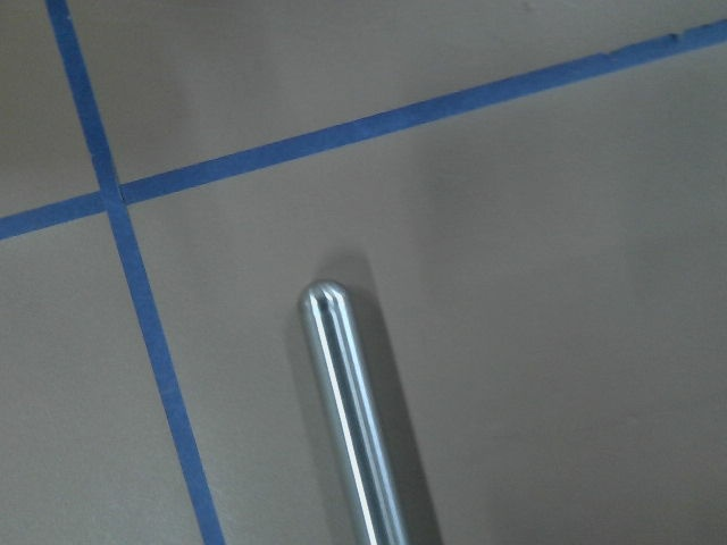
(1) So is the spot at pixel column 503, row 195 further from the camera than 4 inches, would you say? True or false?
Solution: True
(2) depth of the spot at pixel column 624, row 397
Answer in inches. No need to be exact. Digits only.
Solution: 10
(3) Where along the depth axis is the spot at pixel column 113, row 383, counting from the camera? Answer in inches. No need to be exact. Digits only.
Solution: 10
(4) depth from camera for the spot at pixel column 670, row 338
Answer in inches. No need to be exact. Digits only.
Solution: 10
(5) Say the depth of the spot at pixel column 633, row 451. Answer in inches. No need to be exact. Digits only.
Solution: 10
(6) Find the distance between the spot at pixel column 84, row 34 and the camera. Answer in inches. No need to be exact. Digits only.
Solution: 9
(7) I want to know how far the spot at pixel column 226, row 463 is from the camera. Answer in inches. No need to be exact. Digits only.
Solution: 10
